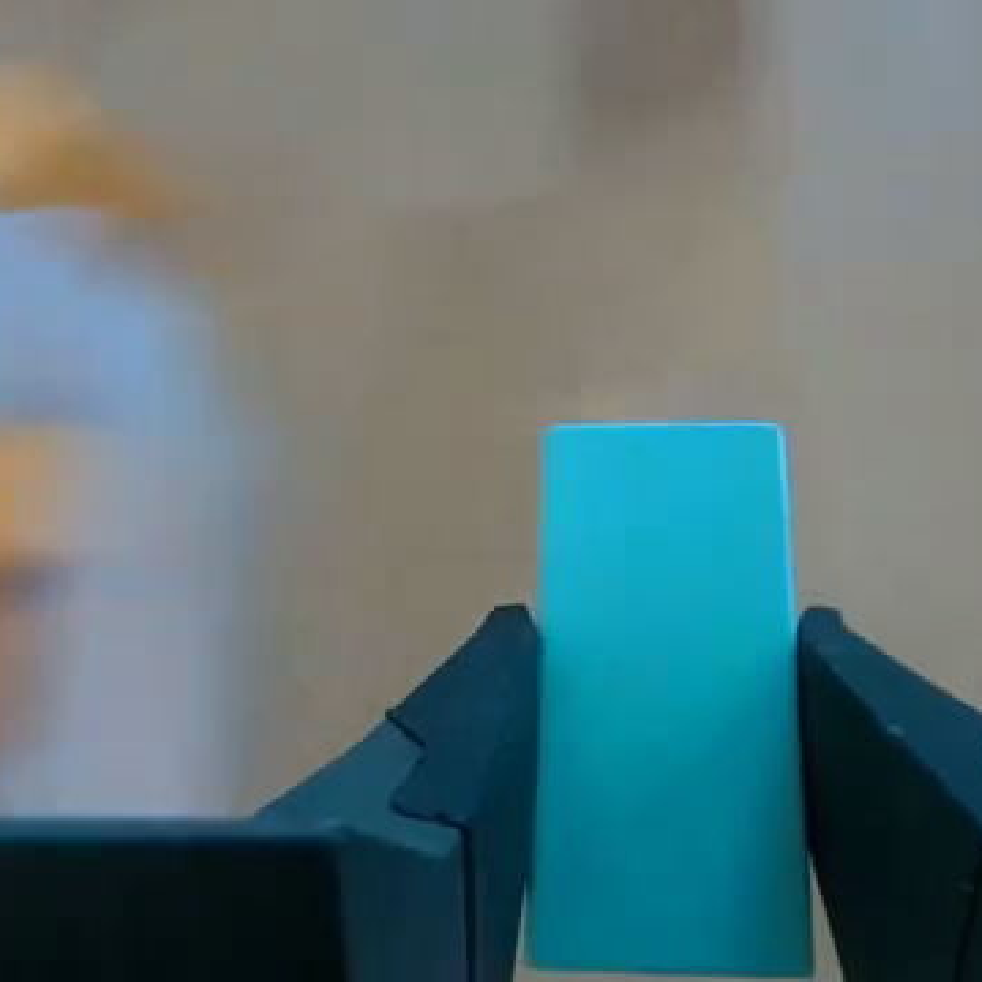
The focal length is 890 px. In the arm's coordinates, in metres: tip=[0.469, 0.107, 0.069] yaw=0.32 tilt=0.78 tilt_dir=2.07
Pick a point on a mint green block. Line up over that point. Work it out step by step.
Mint green block: at (664, 686)
Where the gripper would land: (670, 655)
Offset right in the picture ≈ 0.000 m
Offset up in the picture ≈ -0.006 m
Picture right, in the arm's axes = (cos(yaw), sin(yaw)) = (cos(0.32), sin(0.32)) = (0.949, 0.315)
Picture up, in the arm's axes = (-sin(yaw), cos(yaw)) = (-0.315, 0.949)
Move = offset right · picture right + offset up · picture up = 0.000 · (0.949, 0.315) + (-0.006) · (-0.315, 0.949) = (0.002, -0.006) m
Goal = tip + move = (0.469, 0.107) + (0.002, -0.006) = (0.471, 0.101) m
Distance to move = √(0.002² + (-0.006)²) = 0.006 m
Lined up to begin with (within 0.02 m)? 0.006 < 0.02, so yes
